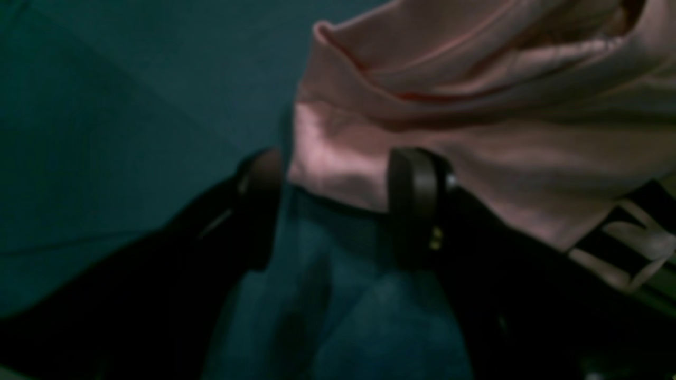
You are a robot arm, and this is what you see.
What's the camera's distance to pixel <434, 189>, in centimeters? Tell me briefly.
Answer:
Maybe 8.0 cm.
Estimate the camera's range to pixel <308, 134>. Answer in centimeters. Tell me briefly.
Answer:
13.4 cm.
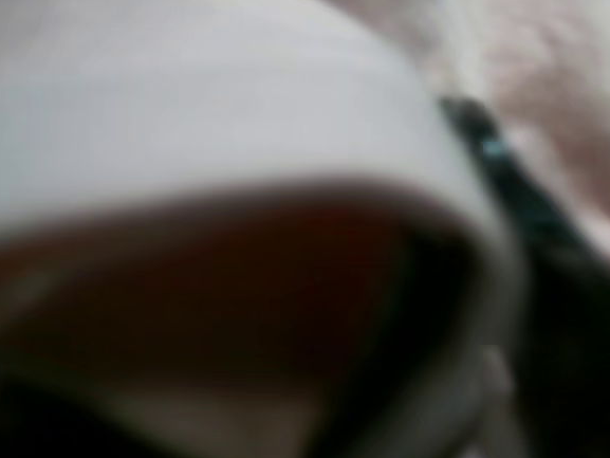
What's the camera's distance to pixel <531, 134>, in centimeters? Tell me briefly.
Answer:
Maybe 16.0 cm.
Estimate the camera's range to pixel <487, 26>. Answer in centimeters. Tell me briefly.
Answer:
15.9 cm.
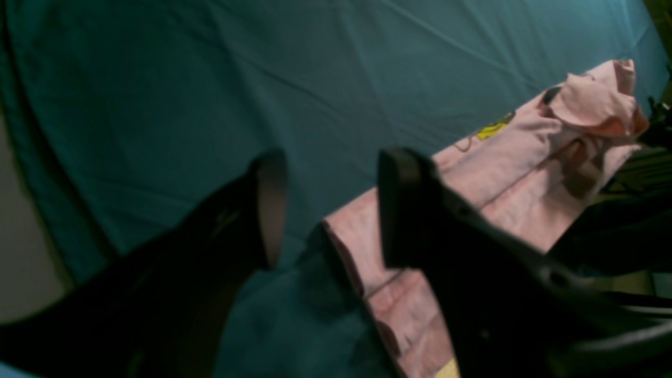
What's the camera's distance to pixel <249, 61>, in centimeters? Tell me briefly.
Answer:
Maybe 26.7 cm.
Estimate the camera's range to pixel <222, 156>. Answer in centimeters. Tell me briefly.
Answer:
24.8 cm.
